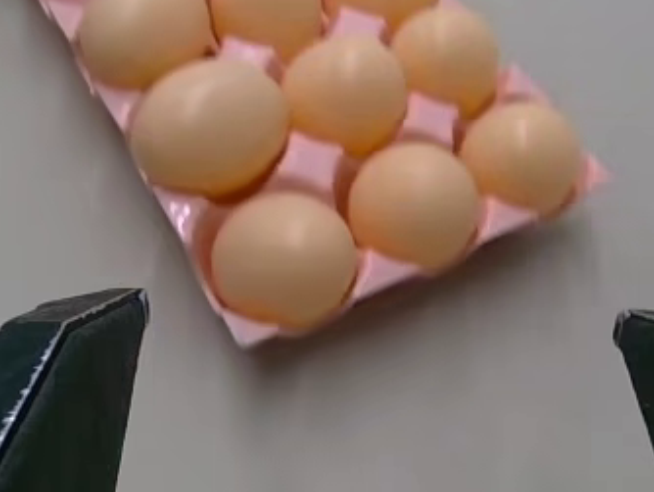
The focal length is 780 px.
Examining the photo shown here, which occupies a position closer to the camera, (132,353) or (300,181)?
(132,353)

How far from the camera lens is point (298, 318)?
0.697 feet

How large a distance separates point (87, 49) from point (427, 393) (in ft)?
0.497

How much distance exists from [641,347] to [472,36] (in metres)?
0.193

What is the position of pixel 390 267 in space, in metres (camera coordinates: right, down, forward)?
(0.019, 0.006, 0.226)

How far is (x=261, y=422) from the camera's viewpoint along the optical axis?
0.215 meters

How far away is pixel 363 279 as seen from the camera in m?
0.221

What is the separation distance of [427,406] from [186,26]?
0.467 feet

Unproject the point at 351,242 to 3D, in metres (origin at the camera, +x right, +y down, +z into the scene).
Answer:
(0.007, -0.001, 0.218)

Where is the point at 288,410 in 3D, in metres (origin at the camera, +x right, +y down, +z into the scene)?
(-0.011, 0.047, 0.218)

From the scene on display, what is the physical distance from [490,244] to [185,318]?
106 mm

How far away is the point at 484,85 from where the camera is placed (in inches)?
10.69

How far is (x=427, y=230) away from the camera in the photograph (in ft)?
0.737

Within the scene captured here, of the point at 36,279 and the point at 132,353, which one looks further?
the point at 36,279

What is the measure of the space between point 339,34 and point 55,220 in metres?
0.118

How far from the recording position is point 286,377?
22.5 centimetres

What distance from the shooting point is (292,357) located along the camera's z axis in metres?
0.230

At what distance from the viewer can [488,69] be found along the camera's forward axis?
272mm

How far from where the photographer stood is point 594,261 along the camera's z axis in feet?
0.850
